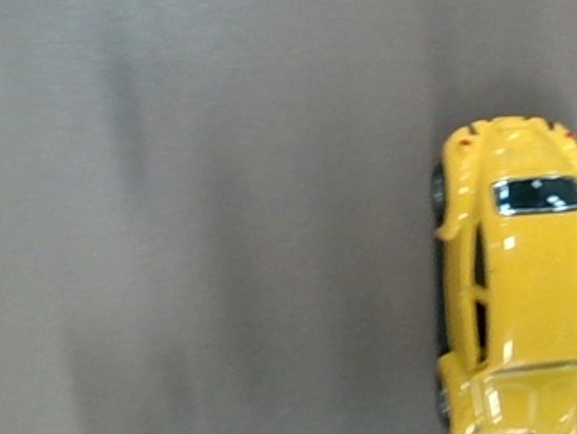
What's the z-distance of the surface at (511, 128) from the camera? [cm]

19.9

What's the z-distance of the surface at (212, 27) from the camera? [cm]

20.6

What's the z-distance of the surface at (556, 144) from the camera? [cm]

19.9

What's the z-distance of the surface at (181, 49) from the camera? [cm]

20.7

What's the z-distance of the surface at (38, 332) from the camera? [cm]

22.1

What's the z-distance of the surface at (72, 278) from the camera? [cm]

21.8

